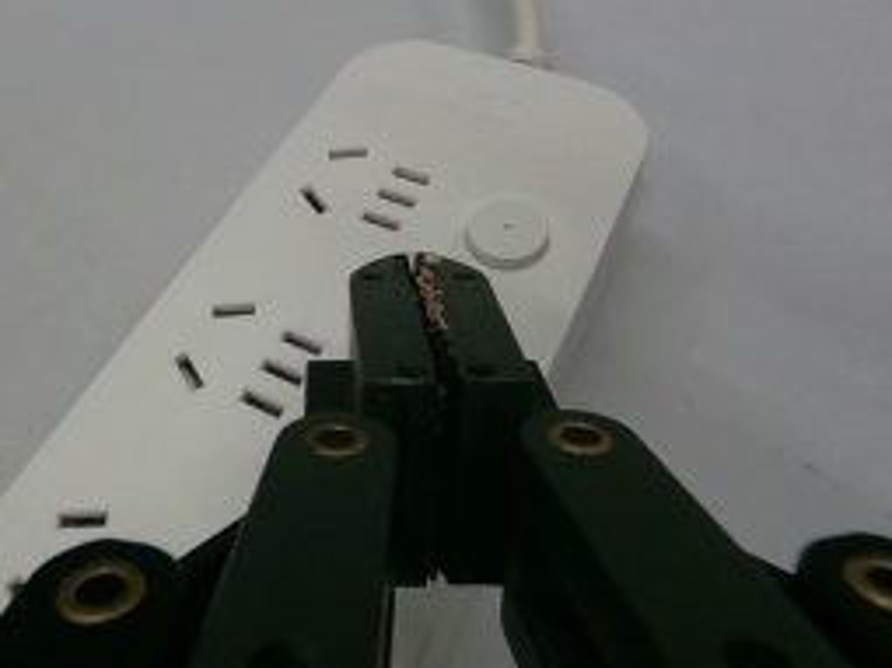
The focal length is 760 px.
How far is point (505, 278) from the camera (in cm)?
13.4
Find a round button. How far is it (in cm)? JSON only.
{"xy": [505, 236], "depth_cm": 13.6}
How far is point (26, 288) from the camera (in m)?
0.179
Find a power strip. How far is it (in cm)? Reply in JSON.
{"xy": [309, 337], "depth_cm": 12.9}
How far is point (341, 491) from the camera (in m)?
0.066
